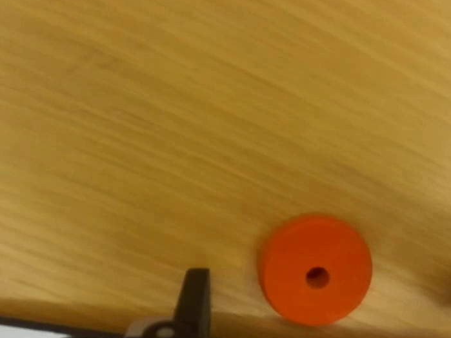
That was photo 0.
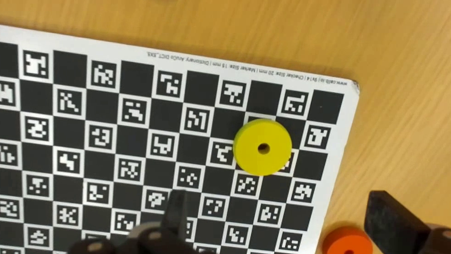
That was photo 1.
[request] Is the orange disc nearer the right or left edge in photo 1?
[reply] Right
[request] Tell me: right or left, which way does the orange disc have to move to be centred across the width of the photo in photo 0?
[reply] Left
